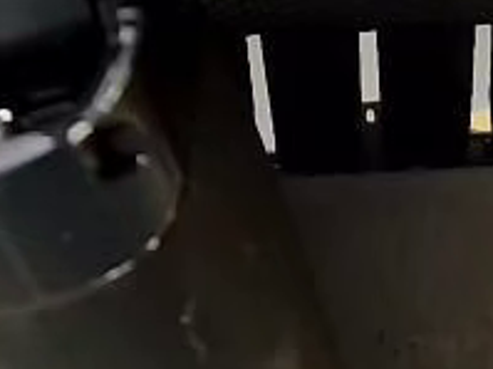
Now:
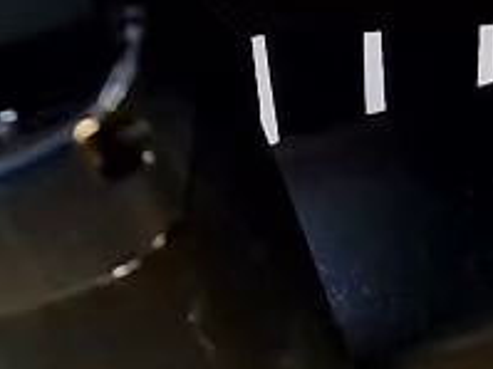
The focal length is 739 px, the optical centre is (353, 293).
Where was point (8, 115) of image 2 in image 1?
on the gripper
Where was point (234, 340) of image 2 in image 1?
on the gripper
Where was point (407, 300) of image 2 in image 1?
moved
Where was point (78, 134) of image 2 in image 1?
on the gripper
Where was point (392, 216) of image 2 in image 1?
moved
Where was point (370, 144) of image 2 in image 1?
on the gripper
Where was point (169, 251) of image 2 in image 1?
on the gripper
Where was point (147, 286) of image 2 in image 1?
on the gripper
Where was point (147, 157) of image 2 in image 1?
on the gripper
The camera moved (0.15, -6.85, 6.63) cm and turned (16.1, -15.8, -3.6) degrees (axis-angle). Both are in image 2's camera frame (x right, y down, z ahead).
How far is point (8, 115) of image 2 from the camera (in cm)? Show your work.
In image 1: it moves with the camera, so can't triangulate
Depth ≈ 5.2 cm
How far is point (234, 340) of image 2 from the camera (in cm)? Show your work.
In image 1: it moves with the camera, so can't triangulate
Depth ≈ 5.6 cm
